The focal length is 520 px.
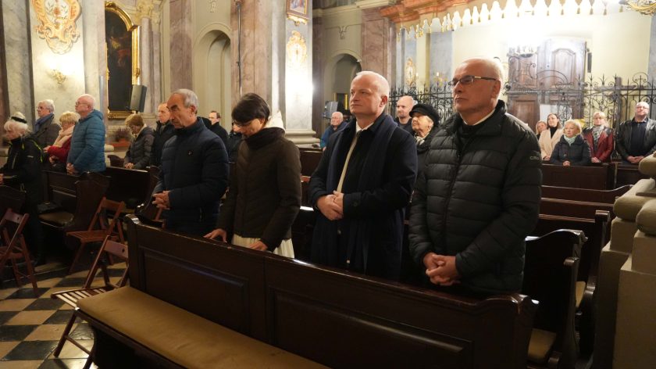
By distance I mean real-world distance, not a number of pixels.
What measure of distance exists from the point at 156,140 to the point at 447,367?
5387 mm

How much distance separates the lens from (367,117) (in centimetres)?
257

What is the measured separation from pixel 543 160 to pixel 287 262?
259 inches

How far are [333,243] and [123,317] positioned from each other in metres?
1.14

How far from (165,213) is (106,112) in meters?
5.79

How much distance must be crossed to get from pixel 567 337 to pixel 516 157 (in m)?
0.97

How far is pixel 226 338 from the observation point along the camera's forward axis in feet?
7.79

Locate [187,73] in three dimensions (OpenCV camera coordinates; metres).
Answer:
(-3.31, -2.61, 12.25)

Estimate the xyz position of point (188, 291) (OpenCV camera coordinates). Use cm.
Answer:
(-73, 56, 271)

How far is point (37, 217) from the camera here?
5359mm

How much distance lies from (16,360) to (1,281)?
1.78 m

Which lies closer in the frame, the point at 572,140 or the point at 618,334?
the point at 618,334

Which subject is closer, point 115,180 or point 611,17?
point 115,180

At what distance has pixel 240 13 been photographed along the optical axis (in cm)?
1004

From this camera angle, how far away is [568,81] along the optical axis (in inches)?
589

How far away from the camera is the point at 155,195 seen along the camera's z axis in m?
3.32

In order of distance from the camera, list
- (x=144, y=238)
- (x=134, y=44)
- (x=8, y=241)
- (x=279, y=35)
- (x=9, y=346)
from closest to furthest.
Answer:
(x=144, y=238) → (x=9, y=346) → (x=8, y=241) → (x=279, y=35) → (x=134, y=44)

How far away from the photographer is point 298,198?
2.86 m

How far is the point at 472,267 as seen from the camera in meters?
2.02

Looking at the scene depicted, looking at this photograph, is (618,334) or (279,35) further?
(279,35)

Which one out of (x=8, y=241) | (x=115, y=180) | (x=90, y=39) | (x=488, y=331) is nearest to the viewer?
(x=488, y=331)

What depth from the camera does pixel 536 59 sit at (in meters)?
15.4

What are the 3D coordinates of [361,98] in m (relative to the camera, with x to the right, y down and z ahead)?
(0.17, -0.42, 2.54)
